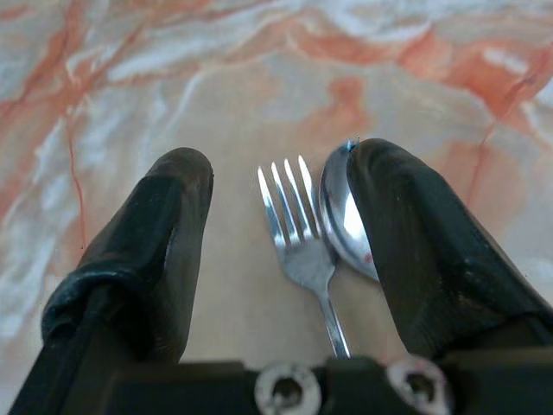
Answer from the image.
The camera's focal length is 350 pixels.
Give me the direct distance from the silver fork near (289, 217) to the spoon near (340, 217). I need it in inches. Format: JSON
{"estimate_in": 0.9}
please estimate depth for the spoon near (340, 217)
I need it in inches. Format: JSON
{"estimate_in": 5.5}
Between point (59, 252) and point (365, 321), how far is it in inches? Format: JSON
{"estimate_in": 5.5}
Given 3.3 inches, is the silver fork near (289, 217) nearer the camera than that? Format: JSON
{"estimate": false}
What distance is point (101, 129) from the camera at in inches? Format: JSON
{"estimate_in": 7.9}
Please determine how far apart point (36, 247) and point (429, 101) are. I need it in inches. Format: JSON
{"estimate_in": 8.0}
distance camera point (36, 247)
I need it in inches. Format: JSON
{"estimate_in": 6.5}
